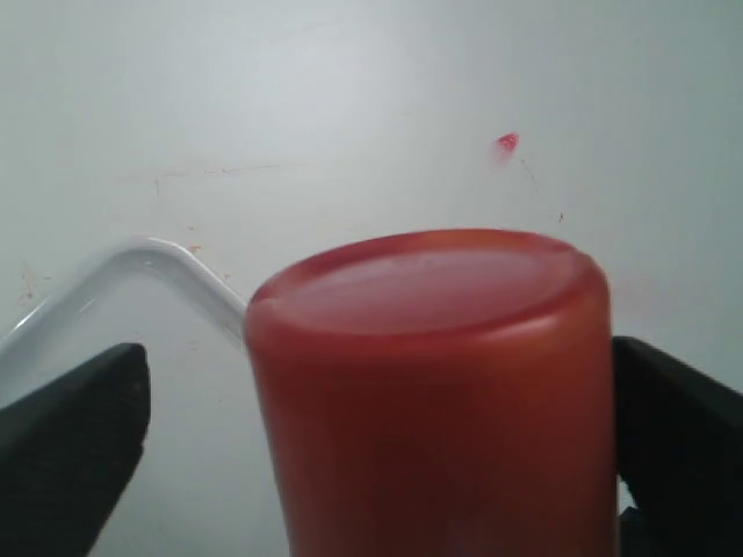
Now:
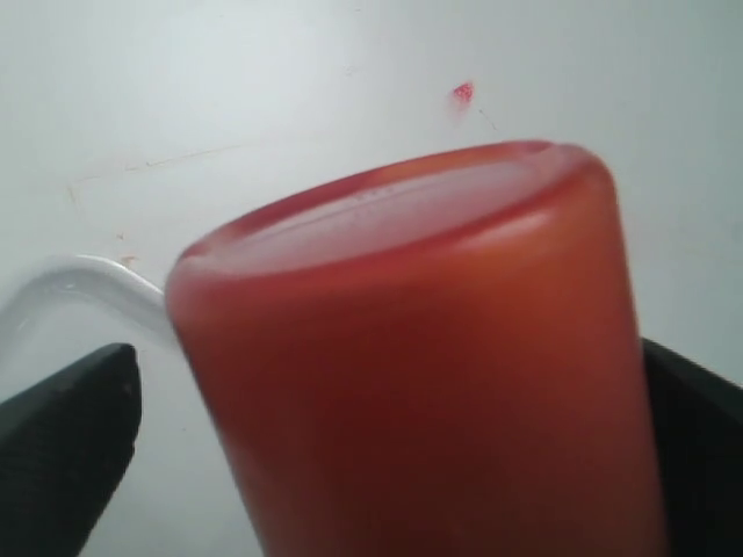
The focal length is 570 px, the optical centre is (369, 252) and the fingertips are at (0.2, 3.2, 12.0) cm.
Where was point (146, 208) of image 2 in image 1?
[217, 207]
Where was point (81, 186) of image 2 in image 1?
[165, 180]
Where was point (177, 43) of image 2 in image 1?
[261, 68]
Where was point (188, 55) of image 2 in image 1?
[269, 79]
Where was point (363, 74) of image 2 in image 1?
[419, 115]
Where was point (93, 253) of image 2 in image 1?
[167, 238]
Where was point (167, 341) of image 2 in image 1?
[219, 323]
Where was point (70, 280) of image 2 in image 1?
[148, 258]
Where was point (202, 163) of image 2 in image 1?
[269, 176]
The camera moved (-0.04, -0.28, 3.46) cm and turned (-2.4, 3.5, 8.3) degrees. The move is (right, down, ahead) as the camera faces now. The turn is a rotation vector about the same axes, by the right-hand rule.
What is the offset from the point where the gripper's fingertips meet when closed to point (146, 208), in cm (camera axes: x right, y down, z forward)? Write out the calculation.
In image 1: (217, 207)
Lens distortion: small
Without the rotation = (217, 207) rotated by (2.4, -3.5, -8.3) degrees = (172, 207)
Disparity in x = 172 − 146 = 26 px
Pixels from centre = 172 − 369 = -197 px
Depth = (focal length × move right − pixels from centre × move ahead) ÷ disparity = (570 × (-0.04) − (-197) × 3.46) ÷ 26 = (-22.8 − (-681.62)) ÷ 26 = 658.82 ÷ 26 = 25.3 cm
Right of the camera = (x − centre x) × depth ÷ focal length = (146 − 369) × 25.3 ÷ 570 = -9.9 cm
Down from the camera = (y − centre y) × depth ÷ focal length = (208 − 252) × 25.3 ÷ 570 = -2.0 cm
Offset = (right, down, depth) − fingertips = (-9.9, -2.0, 25.3) − (0.2, 3.2, 12.0) = (-10.1, -5.2, 13.3) cm
Is that point where the fingertips would close? no
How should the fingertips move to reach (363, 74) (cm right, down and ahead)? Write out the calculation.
In image 1: (419, 115)
Lens distortion: small
Without the rotation = (419, 115) rotated by (2.4, -3.5, -8.3) degrees = (362, 87)
Disparity in y = 87 − 74 = 13 px
Pixels from centre = 87 − 252 = -165 px
Depth = (focal length × move down − pixels from centre × move ahead) ÷ disparity = (570 × (-0.28) − (-165) × 3.46) ÷ 13 = (-159.6 − (-570.9)) ÷ 13 = 411.3 ÷ 13 = 31.6 cm
Right of the camera = (x − centre x) × depth ÷ focal length = (363 − 369) × 31.6 ÷ 570 = -0.3 cm
Down from the camera = (y − centre y) × depth ÷ focal length = (74 − 252) × 31.6 ÷ 570 = -9.9 cm
Offset = (right, down, depth) − fingertips = (-0.3, -9.9, 31.6) − (0.2, 3.2, 12.0) = (-0.5, -13.1, 19.6) cm
Is that point where the fingertips would close? no
